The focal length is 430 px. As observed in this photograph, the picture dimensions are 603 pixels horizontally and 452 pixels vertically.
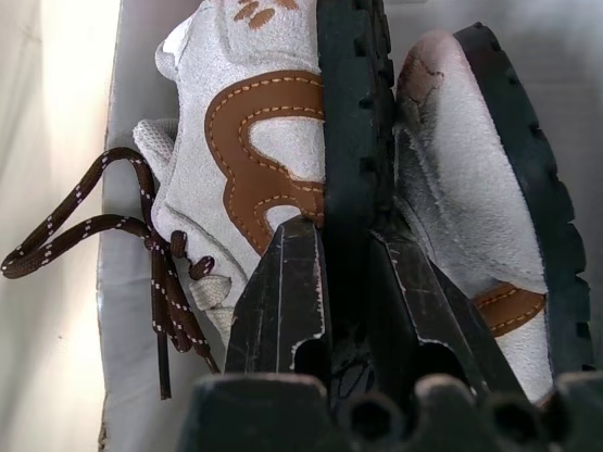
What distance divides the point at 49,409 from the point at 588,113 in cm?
30.5

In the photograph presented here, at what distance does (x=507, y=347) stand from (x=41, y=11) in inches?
12.62

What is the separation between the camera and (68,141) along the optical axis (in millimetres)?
260

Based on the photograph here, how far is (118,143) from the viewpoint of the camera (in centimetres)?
14.5

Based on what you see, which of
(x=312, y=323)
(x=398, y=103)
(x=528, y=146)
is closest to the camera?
(x=312, y=323)

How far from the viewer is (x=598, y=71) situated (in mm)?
131

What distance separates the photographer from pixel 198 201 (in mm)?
119

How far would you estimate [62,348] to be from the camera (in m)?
0.251

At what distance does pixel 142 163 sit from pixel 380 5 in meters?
0.090

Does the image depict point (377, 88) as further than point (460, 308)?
Yes

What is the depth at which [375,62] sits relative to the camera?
0.318ft

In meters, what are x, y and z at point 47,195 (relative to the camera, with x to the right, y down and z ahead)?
(-0.157, -0.019, 0.265)

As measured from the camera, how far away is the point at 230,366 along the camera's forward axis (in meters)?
0.060

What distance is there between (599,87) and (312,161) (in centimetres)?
10.1

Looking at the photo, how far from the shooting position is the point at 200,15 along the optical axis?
0.114 metres

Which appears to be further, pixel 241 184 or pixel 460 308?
pixel 241 184

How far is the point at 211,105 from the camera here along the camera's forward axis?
4.39 inches

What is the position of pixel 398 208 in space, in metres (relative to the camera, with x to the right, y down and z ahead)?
(0.024, -0.005, 0.106)

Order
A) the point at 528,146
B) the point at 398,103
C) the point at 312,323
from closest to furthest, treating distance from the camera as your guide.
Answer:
the point at 312,323
the point at 528,146
the point at 398,103

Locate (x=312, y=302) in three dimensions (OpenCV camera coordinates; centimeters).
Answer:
(0.2, 1.2, 6.7)

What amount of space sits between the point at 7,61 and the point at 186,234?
25.4 centimetres

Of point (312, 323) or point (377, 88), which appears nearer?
point (312, 323)

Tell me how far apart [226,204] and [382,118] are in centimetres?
4.6
